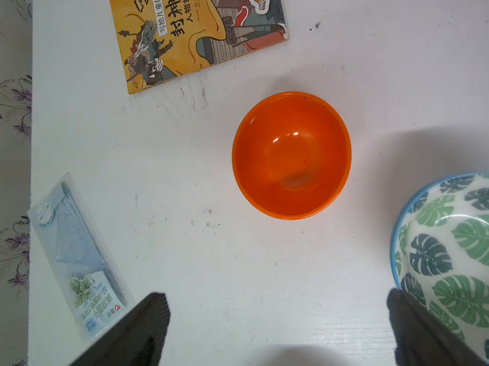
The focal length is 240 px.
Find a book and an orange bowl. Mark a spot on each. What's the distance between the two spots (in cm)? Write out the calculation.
Book: at (196, 8), depth ≈ 31.9 cm
Orange bowl: at (290, 151), depth ≈ 27.1 cm
Offset across the image ≈ 21.5 cm
Depth offset = 31.9 - 27.1 = 4.8 cm
Total distance = √(offset across the image² + depth offset²) = √(21.5² + 4.8²) = 22.0 cm
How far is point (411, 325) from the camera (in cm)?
7.9
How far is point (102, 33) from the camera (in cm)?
36.4
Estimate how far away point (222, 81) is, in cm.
31.2
